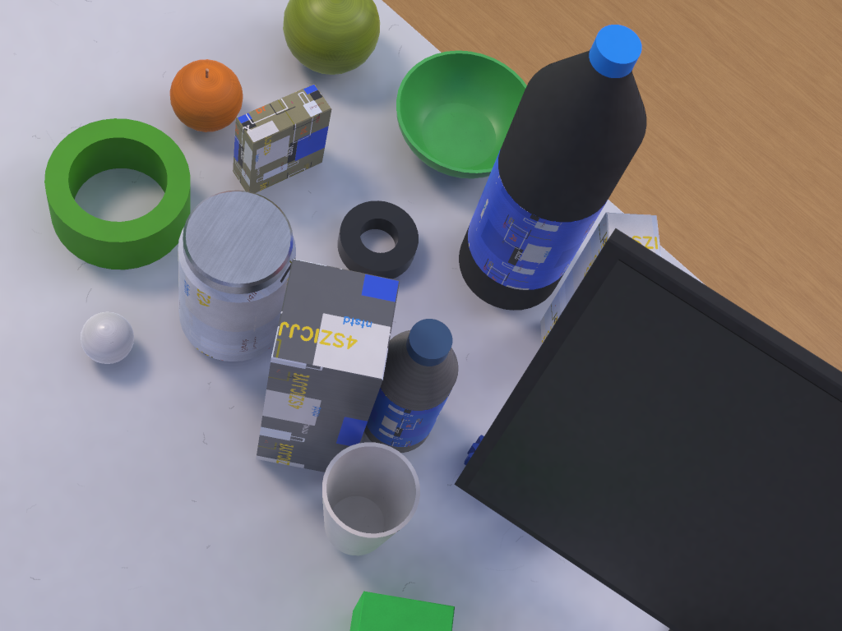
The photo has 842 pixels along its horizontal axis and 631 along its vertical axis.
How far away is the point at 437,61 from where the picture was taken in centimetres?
112.8

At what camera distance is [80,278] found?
1.033 metres

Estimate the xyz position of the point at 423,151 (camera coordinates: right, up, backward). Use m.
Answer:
(0.002, 0.136, -1.081)

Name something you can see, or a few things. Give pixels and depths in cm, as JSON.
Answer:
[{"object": "bowl", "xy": [458, 111], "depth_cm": 115.1}, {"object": "jar", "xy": [233, 274], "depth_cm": 90.5}]

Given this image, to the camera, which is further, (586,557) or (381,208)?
(381,208)

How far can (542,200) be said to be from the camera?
3.025 ft

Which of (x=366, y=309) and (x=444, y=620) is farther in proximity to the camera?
(x=444, y=620)

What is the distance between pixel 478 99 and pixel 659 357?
56.0 centimetres

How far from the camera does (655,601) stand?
2.897ft

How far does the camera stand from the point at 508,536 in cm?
100.2

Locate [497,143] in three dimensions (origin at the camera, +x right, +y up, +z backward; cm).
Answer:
(6.7, 15.1, -114.2)

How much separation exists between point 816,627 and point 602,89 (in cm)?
35.8

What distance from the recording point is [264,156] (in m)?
1.041

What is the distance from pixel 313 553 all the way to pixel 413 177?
339mm

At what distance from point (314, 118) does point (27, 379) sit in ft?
0.987

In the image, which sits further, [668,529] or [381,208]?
[381,208]

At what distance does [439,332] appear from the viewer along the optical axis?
0.885 meters

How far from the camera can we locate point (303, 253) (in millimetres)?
1073
